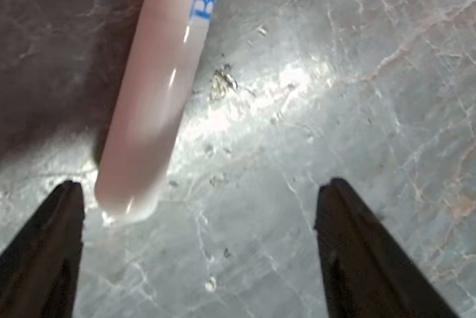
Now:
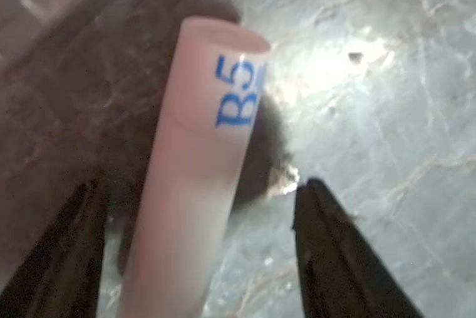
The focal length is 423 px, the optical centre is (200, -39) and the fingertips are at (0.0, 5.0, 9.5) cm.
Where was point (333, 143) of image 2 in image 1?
[262, 58]
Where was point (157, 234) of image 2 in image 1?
[137, 107]
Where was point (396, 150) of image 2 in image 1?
[309, 67]
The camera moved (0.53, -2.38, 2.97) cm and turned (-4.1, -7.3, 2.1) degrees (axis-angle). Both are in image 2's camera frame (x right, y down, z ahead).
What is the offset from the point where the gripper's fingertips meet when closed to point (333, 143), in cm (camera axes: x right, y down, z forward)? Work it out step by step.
In image 1: (262, 58)
Lens distortion: small
Corrected for the turn = (262, 58) rotated by (4.1, 7.3, -2.1) degrees = (320, 25)
Shift in y = 25 - 143 = -118 px
Pixels from centre = 25 - (-39) = 64 px
Depth = (focal length * move down - pixels from centre * move ahead) / shift = (423 * (-2.38) - 64 * 2.97) / (-118) = (-1006.74 - 190.08) / (-118) = -1196.82 / (-118) = 10.1 cm
Right of the camera ~ 3.2 cm
Down from the camera ~ 4.1 cm
From the fingertips = (right, down, depth) - fingertips = (3.2, 4.1, 10.1) - (0.0, 5.0, 9.5) = (3.2, -0.9, 0.6) cm
Would closing now pinch that exact spot? maybe
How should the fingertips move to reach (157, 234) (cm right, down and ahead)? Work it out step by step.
In image 1: (137, 107)
Lens distortion: small
Corrected for the turn = (137, 107) rotated by (4.1, 7.3, -2.1) degrees = (197, 74)
Shift in y = 74 - 234 = -160 px
Pixels from centre = 74 - (-39) = 113 px
Depth = (focal length * move down - pixels from centre * move ahead) / shift = (423 * (-2.38) - 113 * 2.97) / (-160) = (-1006.74 - 335.61) / (-160) = -1342.35 / (-160) = 8.4 cm
Right of the camera ~ -0.9 cm
Down from the camera ~ 5.1 cm
From the fingertips = (right, down, depth) - fingertips = (-0.9, 5.1, 8.4) - (0.0, 5.0, 9.5) = (-0.9, 0.1, -1.1) cm
Would closing now pinch that exact spot? yes
